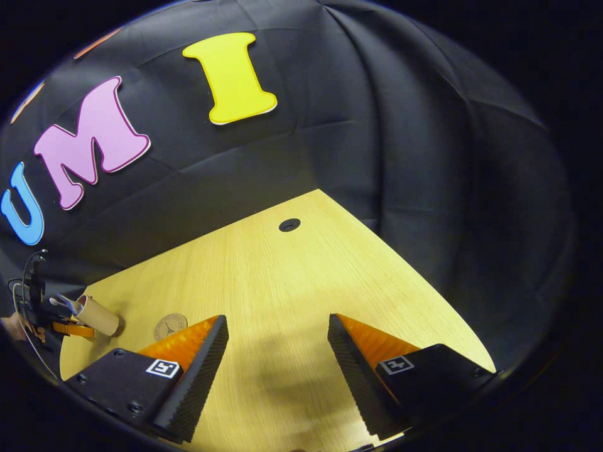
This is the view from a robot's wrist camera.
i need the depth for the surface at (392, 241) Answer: 63.9 cm
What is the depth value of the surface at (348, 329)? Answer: 11.5 cm
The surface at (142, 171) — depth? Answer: 37.1 cm
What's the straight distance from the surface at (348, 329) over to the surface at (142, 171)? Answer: 54.6 cm
